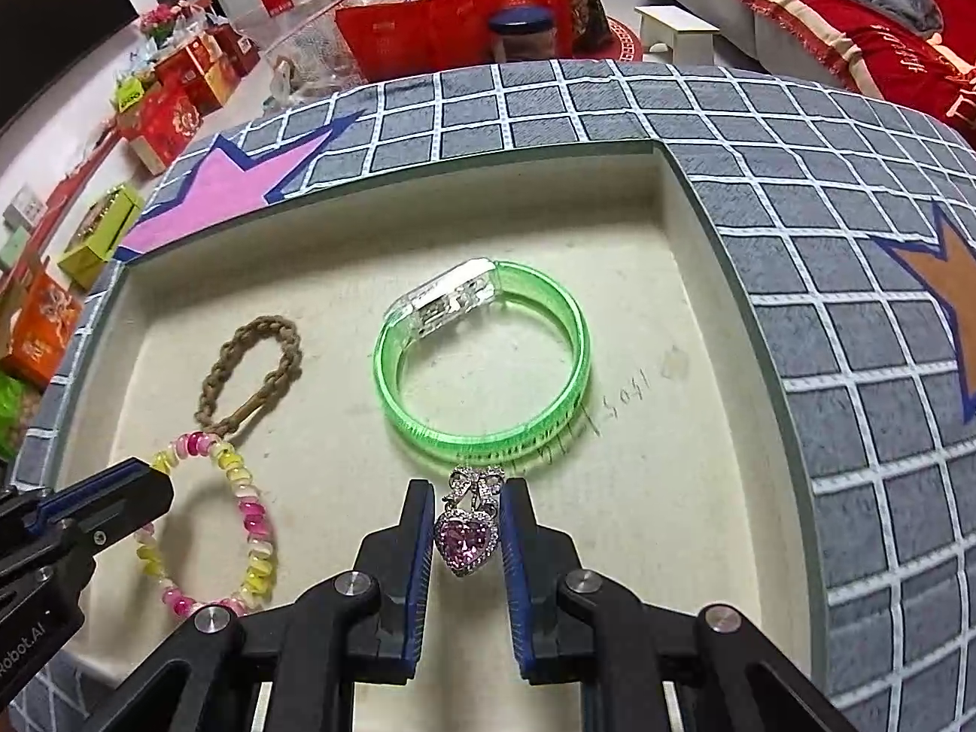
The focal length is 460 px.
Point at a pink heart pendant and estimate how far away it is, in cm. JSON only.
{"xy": [466, 539], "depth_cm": 11.5}
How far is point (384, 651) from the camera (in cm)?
6.2
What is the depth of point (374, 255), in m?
0.205
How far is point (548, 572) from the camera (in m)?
0.079
